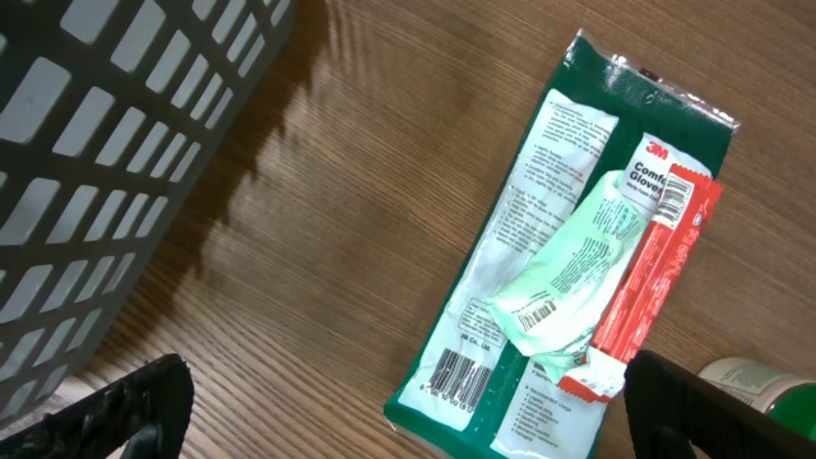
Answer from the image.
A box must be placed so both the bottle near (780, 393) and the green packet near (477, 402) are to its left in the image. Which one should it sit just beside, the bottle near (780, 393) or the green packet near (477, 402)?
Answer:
the bottle
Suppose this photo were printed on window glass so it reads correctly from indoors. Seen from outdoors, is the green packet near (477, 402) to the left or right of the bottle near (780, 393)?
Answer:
right
